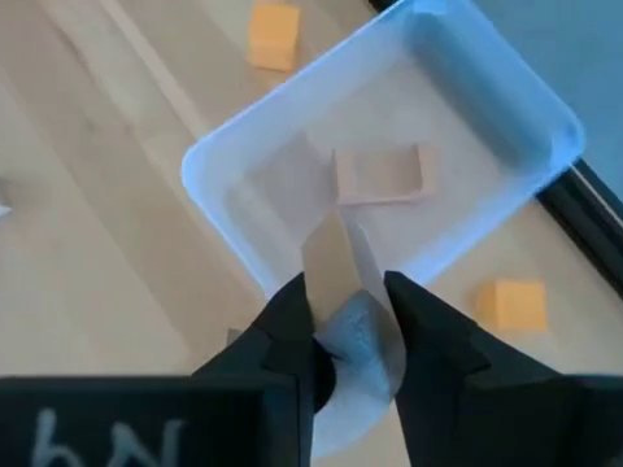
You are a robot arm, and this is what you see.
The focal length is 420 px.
Tell me the distance from the viewpoint to the surface at (466, 234).
26.5 cm
How far from the camera would you say the surface at (146, 43) is?
28.7 cm
Which is the far one, the surface at (86, 97) or the surface at (329, 354)?
the surface at (86, 97)
